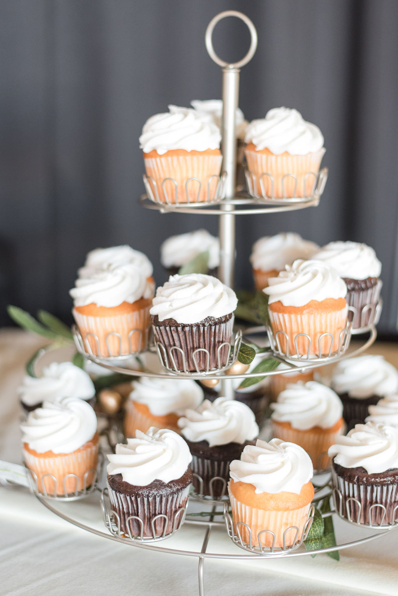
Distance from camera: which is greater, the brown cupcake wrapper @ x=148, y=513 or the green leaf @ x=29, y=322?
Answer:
The green leaf.
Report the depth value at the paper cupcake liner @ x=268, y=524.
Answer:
Around 26.9 inches.
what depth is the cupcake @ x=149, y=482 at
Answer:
Around 27.0 inches.
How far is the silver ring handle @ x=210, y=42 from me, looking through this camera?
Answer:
Around 29.3 inches.
